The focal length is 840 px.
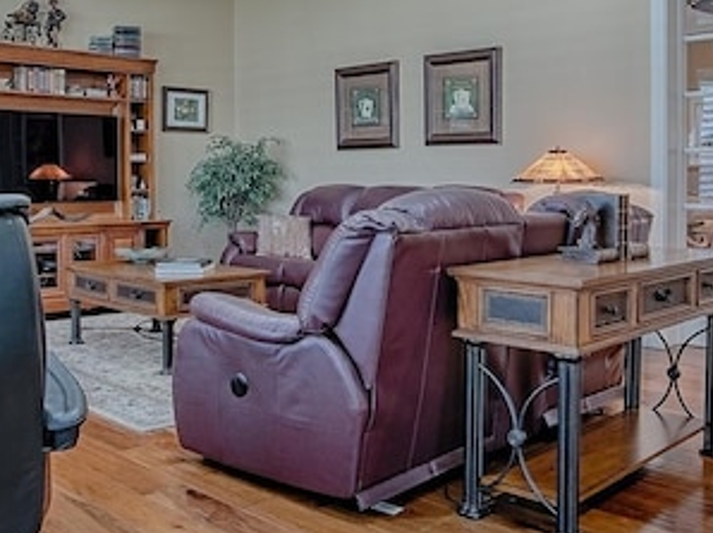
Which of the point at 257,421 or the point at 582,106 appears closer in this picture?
the point at 257,421

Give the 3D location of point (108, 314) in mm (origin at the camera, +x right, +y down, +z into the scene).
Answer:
(-1846, 341, 6339)

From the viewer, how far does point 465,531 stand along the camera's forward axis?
8.45ft

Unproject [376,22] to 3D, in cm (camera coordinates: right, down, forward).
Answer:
(16, -194, 653)

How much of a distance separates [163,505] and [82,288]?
2.53 metres

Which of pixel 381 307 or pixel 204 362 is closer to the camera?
pixel 381 307

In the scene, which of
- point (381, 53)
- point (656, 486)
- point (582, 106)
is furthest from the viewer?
point (381, 53)

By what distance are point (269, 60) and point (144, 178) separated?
5.03 ft

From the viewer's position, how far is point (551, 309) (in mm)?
2343

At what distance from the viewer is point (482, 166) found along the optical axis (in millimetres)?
5996

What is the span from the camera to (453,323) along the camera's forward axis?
2713 mm

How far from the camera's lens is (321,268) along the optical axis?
259 cm

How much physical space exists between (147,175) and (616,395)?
462cm

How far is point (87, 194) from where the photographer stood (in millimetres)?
6690

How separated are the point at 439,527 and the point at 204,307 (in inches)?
41.9

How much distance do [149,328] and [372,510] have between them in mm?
3182

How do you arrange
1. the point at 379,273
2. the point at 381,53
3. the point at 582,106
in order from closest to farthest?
the point at 379,273 < the point at 582,106 < the point at 381,53

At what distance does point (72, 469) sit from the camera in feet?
10.3

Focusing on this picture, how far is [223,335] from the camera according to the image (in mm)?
2899

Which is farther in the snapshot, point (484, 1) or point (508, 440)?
point (484, 1)

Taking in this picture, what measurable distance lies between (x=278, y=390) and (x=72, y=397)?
84 centimetres

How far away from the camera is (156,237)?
692cm

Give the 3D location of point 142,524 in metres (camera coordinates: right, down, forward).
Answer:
(-0.65, 0.78, 2.65)
